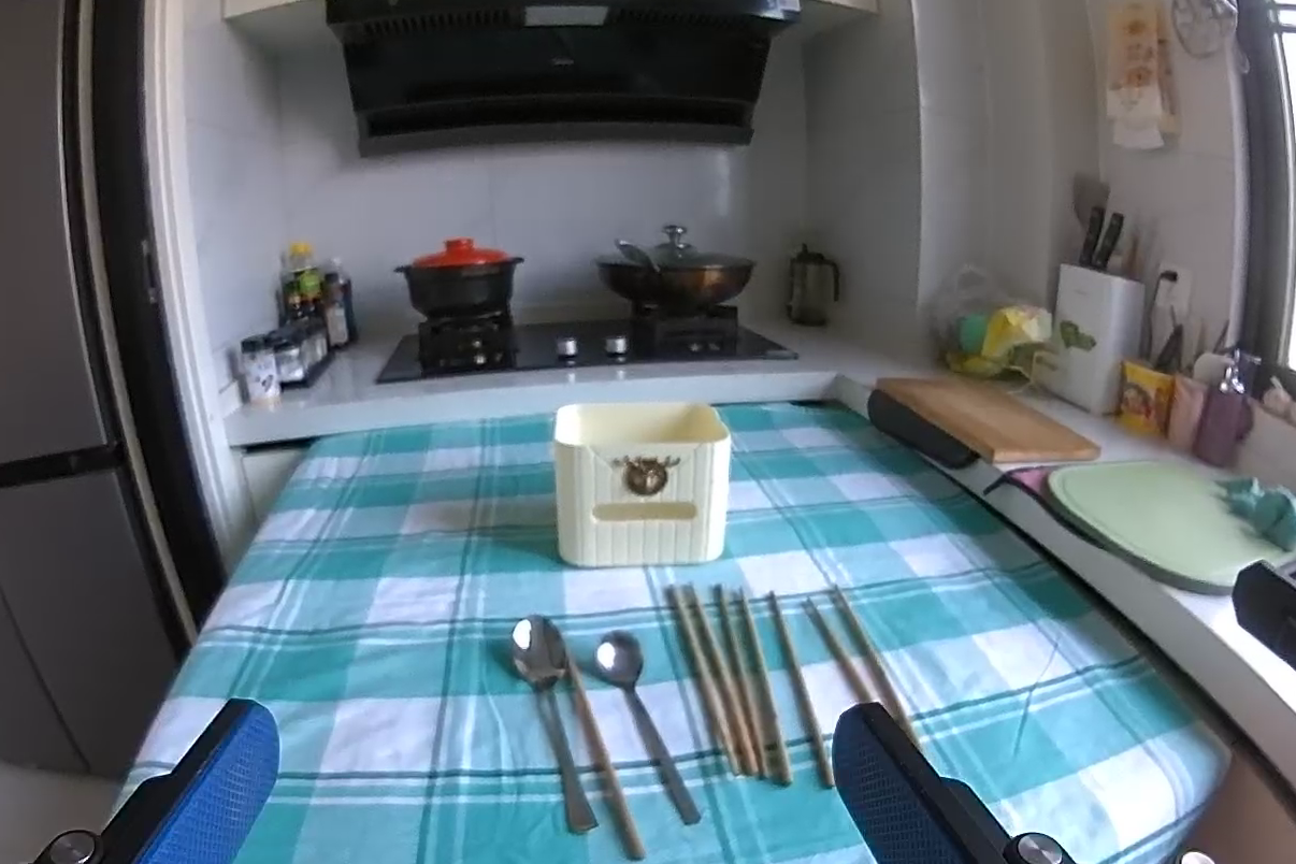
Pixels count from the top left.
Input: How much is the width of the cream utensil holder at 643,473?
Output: 0.160 m.
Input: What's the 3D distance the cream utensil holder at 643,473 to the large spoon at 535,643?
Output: 0.188 m.
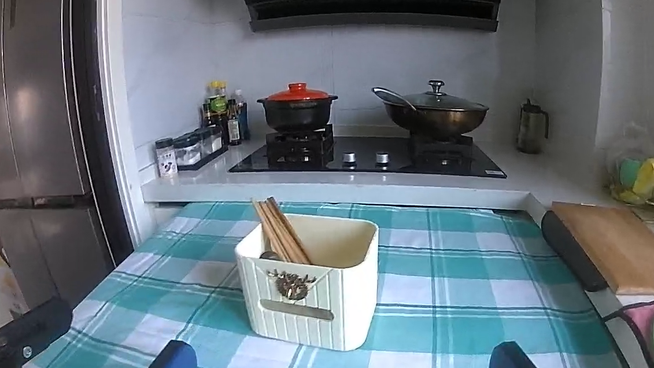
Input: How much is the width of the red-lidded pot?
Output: 0.208 m.
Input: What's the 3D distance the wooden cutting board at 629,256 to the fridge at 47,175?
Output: 1.542 m.
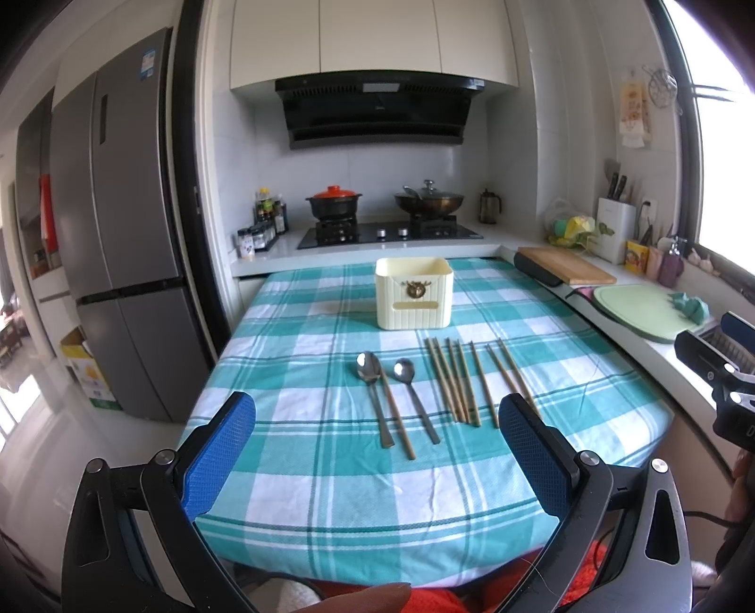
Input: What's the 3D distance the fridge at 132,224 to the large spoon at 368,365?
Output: 1.061 m.
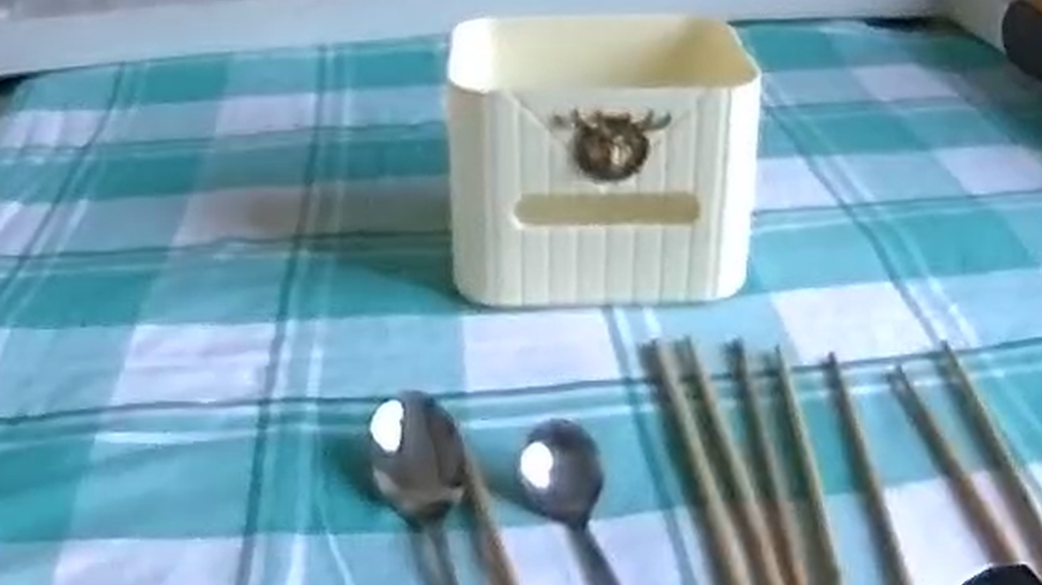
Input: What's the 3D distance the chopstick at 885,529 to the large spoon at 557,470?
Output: 0.143 m.
